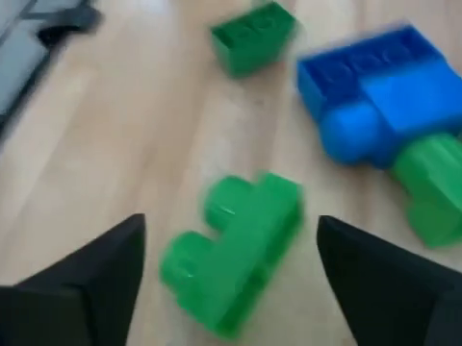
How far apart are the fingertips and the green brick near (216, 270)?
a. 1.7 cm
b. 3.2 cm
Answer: a.
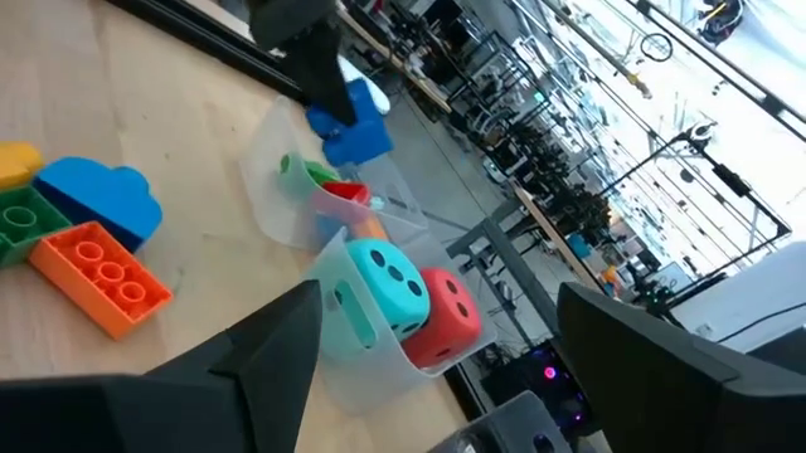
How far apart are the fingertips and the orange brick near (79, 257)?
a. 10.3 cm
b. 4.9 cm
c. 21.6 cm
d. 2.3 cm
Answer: c.
